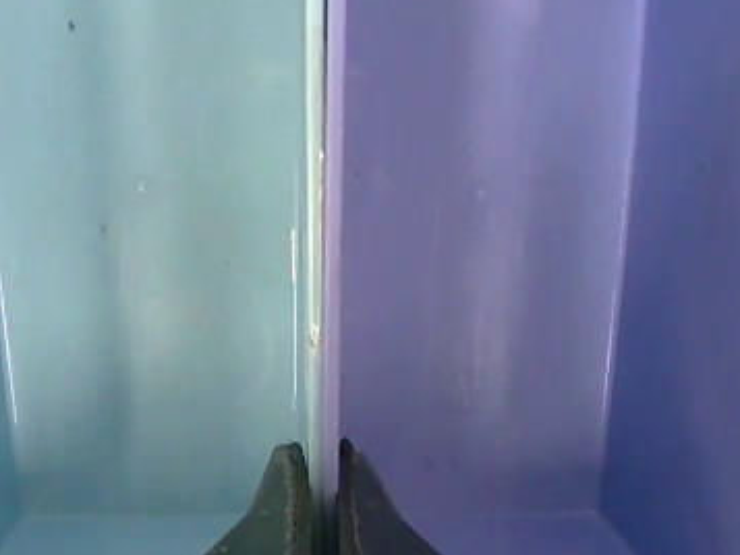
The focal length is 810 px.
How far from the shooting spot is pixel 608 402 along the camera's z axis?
20.2 cm

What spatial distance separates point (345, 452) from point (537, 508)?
0.283 feet

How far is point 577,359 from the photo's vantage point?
19.9 cm

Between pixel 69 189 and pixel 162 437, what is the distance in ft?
0.204

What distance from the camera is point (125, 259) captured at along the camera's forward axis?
18.7 centimetres

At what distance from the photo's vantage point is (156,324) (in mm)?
189

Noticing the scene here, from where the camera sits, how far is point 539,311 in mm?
197

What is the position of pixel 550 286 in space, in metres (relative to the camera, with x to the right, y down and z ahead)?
(0.043, 0.003, 0.196)

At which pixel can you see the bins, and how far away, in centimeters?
[146, 232], 18.6 centimeters

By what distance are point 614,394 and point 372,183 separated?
0.259 ft

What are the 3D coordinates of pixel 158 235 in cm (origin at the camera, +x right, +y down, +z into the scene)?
(-4.8, -0.9, 18.6)

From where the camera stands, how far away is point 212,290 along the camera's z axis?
7.43 inches

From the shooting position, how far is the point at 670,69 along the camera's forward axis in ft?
0.594

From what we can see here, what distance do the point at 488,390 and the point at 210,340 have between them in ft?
0.224

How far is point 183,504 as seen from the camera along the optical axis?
196 millimetres
